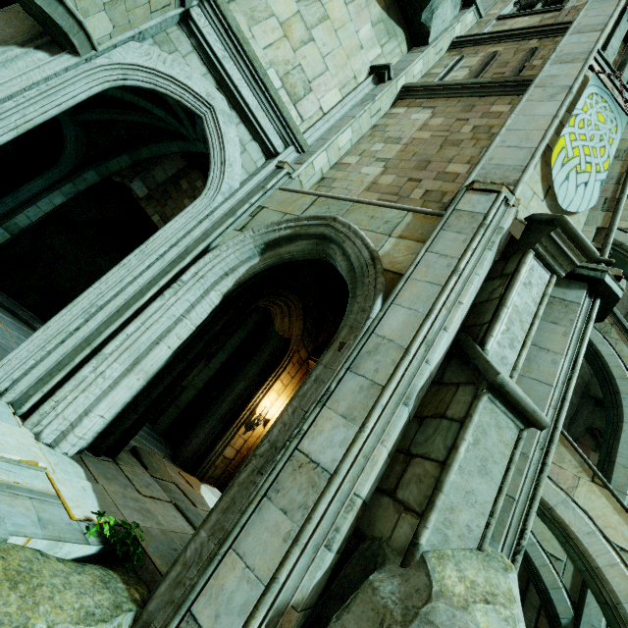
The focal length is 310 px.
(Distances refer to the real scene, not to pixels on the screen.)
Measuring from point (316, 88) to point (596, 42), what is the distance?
6.05 meters

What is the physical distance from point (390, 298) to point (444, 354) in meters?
0.98

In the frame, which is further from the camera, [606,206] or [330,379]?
[606,206]

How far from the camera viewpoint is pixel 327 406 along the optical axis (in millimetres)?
3211

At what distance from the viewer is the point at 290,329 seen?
371 inches

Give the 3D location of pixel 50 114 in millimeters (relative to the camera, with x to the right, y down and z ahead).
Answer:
(-4035, -3058, 4809)

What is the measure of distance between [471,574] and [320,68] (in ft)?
31.4

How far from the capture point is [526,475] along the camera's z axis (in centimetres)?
349

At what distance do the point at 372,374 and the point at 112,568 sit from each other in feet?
10.7

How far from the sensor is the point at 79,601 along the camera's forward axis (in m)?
2.37

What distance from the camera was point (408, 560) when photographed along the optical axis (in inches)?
98.3

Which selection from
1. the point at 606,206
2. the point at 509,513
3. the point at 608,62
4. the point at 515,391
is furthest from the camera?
the point at 608,62

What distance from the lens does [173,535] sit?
4309mm

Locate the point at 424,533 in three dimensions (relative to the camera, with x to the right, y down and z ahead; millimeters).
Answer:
(906, 1801, 2578)

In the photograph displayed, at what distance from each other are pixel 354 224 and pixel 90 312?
4552 mm

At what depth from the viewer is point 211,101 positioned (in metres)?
6.09

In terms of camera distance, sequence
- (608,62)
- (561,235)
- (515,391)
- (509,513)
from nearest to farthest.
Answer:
(515,391)
(509,513)
(561,235)
(608,62)

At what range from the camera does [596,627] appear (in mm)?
7984

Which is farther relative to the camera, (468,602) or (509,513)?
(509,513)

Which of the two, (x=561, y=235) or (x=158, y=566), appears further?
(x=561, y=235)

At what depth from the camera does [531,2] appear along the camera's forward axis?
11.5 meters

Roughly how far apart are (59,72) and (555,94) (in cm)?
845

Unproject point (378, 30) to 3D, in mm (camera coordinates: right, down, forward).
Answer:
(1785, -7860, 8719)
